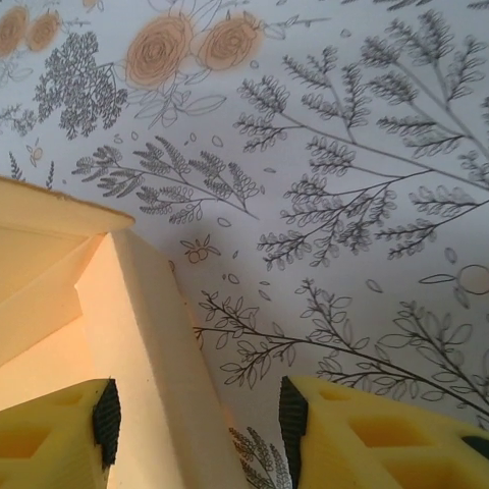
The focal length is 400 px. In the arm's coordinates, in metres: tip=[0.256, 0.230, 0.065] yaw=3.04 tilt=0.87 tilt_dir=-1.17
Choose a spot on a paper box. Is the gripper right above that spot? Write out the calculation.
Paper box: at (14, 292)
Spot straight below the gripper: (275, 384)
Error right in the image: about -0.078 m
Error up in the image: about 0.032 m
Image right, in the arm's axes = (cos(yaw), sin(yaw)) = (cos(3.04), sin(3.04)) = (-0.995, 0.101)
Image up, in the arm's axes = (-sin(yaw), cos(yaw)) = (-0.101, -0.995)
Move = error right * image right + error up * image up = -0.078 * (-0.995, 0.101) + 0.032 * (-0.101, -0.995) = (0.074, -0.040) m
New position = tip + move = (0.256, 0.230) + (0.074, -0.040) = (0.330, 0.190) m
Length of the move = sqrt(0.074^2 + (-0.040)^2) = 0.084 m
Lined up (within 0.02 m)? 0.084 >= 0.02, so no
